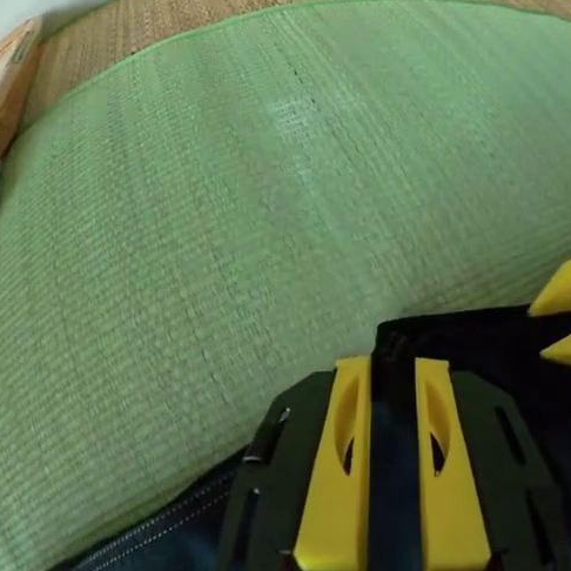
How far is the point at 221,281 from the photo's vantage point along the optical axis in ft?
0.887

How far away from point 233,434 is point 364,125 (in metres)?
0.305

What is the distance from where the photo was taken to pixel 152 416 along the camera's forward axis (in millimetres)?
239

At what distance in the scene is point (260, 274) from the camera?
0.884ft

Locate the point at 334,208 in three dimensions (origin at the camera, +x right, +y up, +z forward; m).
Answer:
(0.039, 0.067, 0.286)

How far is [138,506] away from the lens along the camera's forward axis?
0.710 ft

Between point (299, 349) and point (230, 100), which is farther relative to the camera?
point (230, 100)

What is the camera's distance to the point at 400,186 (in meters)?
0.292

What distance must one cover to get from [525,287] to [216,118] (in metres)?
0.346

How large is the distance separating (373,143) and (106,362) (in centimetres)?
30.2

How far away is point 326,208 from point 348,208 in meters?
0.019

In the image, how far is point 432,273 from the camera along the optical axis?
261 millimetres

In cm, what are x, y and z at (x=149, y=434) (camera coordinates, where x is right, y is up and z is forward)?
(-11.1, -10.4, 23.5)

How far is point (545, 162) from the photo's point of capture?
0.979 feet

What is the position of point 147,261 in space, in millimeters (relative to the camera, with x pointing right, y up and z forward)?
(-118, 25, 283)

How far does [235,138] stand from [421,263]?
0.213 meters

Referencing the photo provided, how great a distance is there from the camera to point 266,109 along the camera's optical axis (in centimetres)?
33.3

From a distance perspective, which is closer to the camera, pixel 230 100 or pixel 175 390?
pixel 175 390

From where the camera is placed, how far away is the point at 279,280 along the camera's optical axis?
0.266 meters

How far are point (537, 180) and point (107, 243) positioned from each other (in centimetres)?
43.3
